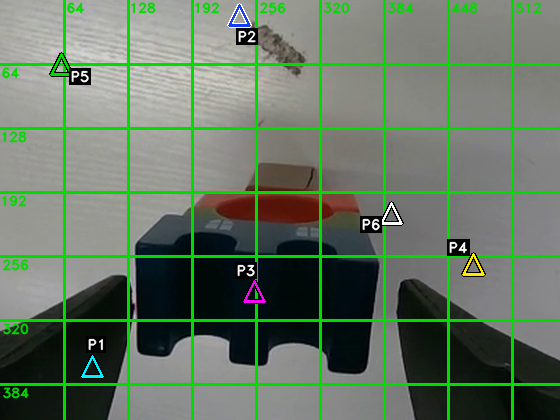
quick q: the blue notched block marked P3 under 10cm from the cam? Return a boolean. False
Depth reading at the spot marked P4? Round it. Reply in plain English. Around 28cm.
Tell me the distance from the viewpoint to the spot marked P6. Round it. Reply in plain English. The spot marked P6 sits about 28cm away.
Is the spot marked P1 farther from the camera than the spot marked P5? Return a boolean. False
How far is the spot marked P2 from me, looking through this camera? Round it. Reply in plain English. It's about 26cm away.
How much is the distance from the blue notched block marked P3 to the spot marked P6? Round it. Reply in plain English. 16cm or so.
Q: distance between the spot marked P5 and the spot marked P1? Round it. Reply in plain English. Straight line: 19cm.
